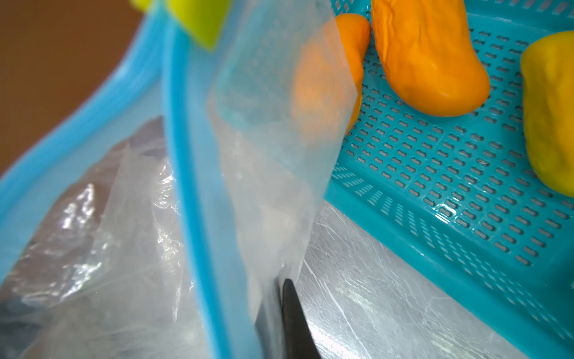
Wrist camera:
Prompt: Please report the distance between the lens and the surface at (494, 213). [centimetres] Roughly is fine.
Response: 18 cm

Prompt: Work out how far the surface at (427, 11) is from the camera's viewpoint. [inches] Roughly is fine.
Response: 7 in

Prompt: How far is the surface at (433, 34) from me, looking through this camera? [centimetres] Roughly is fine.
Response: 17 cm

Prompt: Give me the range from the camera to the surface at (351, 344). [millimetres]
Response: 212 mm

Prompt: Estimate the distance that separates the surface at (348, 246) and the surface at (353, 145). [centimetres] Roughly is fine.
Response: 11 cm

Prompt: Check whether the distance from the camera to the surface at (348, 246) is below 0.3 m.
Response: yes

